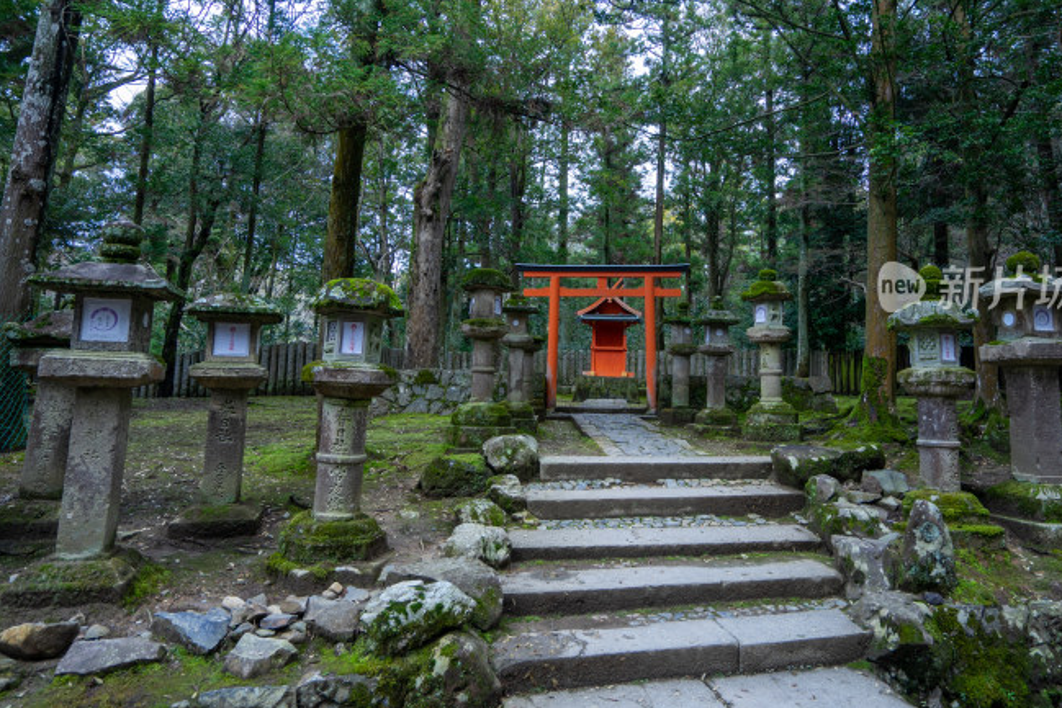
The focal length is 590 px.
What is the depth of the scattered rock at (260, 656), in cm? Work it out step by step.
Edges: (229, 651), (289, 662)
Physical size ≈ 29.0 cm
Size in the image = sqrt((289 - 229)^2 + (662 - 651)^2) = 61 px
Depth = focal length * physical size / size in the image = 590 * 29.0 / 61 = 280.5 cm
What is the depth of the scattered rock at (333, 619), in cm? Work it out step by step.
Edges: (304, 619), (359, 619)
Physical size ≈ 28.5 cm
Size in the image = 359 - 304 = 55 px
Depth = focal length * physical size / size in the image = 590 * 28.5 / 55 = 305.7 cm
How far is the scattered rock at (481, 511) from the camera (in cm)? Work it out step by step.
Edges: (456, 512), (507, 517)
Physical size ≈ 39.2 cm
Size in the image = sqrt((507 - 456)^2 + (517 - 512)^2) = 51 px
Depth = focal length * physical size / size in the image = 590 * 39.2 / 51 = 453.5 cm
